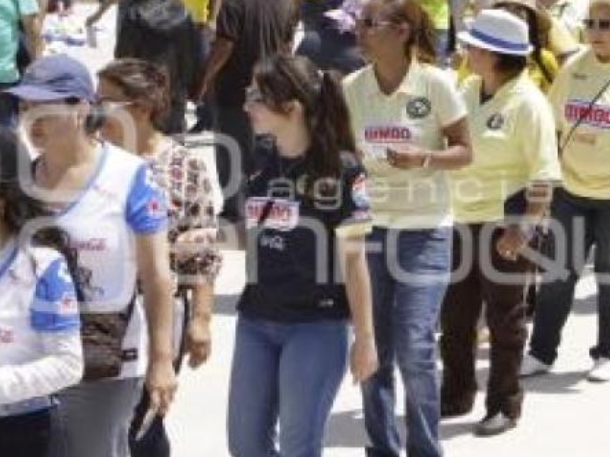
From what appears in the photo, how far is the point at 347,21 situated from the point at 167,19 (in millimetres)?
929

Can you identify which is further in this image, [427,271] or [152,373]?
[427,271]

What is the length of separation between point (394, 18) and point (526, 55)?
36.7 inches

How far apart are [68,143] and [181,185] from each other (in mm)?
737

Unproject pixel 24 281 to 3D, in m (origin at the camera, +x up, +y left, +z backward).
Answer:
(-0.12, 0.62, -4.25)

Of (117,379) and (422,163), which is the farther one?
(422,163)

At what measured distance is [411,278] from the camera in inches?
248

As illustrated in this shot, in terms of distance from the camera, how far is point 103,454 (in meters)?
4.86

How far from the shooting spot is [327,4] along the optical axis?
1268cm

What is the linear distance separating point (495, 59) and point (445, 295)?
901mm

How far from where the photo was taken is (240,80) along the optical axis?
404 inches

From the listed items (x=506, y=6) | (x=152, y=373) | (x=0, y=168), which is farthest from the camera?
(x=506, y=6)

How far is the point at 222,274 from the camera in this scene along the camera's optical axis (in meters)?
9.92

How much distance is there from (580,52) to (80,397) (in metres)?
3.95

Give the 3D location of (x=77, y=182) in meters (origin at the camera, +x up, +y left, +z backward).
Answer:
(0.12, 0.57, -4.77)

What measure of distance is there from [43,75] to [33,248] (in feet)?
2.07

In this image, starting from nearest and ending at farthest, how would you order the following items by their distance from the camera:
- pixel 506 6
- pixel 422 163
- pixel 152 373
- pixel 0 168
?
pixel 0 168 → pixel 152 373 → pixel 422 163 → pixel 506 6

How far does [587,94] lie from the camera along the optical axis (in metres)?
7.99

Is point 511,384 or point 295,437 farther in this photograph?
point 511,384

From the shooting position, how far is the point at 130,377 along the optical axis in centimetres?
488

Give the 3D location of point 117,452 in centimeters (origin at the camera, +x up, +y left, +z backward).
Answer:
(-57, 48, -490)

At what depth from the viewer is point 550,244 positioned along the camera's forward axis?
8.05 metres

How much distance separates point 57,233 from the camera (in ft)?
15.0
